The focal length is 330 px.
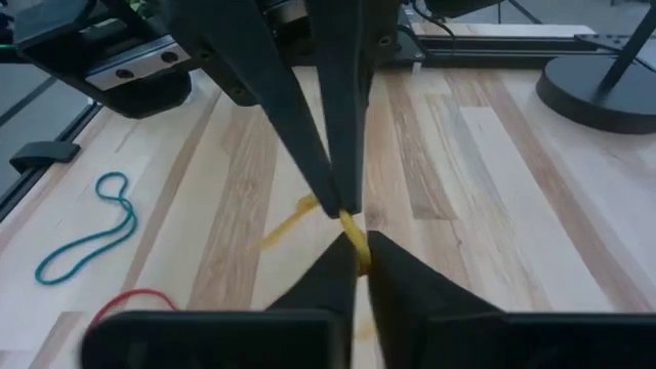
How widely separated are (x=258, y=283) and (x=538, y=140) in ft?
1.118

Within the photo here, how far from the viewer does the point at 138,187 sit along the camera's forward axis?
0.321 metres

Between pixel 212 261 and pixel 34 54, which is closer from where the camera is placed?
pixel 34 54

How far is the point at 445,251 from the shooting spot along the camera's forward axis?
0.274 m

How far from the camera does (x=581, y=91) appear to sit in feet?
1.323

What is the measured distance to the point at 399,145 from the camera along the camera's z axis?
0.371m

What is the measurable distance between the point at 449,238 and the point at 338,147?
0.714ft

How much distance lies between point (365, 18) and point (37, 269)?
0.307 m

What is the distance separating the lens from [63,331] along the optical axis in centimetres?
22.6

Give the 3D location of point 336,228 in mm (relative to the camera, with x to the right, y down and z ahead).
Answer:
(7, 35, 290)

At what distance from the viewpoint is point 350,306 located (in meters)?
0.063

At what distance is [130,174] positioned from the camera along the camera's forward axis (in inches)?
13.12

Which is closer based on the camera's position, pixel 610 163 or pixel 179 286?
pixel 179 286

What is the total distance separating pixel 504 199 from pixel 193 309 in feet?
0.935

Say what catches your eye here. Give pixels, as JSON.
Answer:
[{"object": "band", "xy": [287, 228]}]

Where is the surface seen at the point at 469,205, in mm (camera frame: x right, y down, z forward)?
(131, 17, 310)

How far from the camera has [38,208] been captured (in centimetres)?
30.1

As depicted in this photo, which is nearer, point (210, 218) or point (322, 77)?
point (322, 77)
